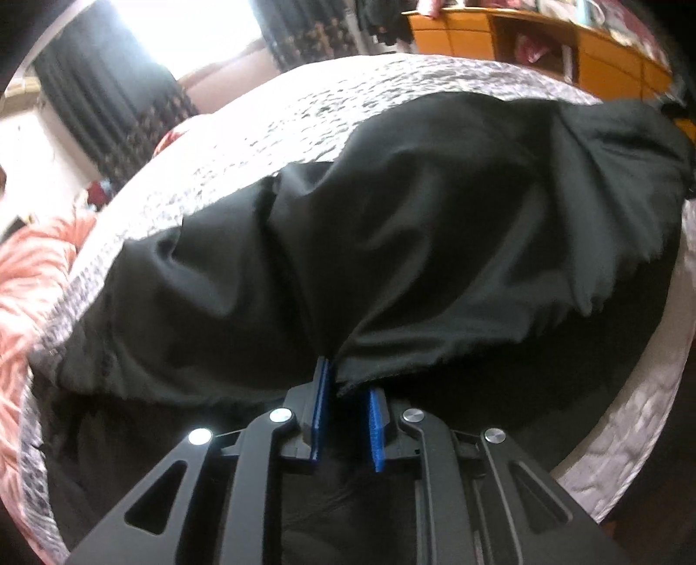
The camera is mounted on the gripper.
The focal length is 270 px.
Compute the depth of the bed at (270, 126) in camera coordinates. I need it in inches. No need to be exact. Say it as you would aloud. sixteen inches
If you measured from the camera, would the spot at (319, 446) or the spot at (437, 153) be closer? the spot at (319, 446)
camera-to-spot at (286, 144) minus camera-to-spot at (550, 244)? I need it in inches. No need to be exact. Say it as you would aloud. eight inches
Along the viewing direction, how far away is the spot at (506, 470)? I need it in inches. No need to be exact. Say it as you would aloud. two inches
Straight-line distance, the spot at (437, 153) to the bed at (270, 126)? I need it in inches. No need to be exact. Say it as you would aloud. seventeen inches
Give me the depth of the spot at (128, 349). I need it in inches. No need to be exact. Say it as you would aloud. five inches
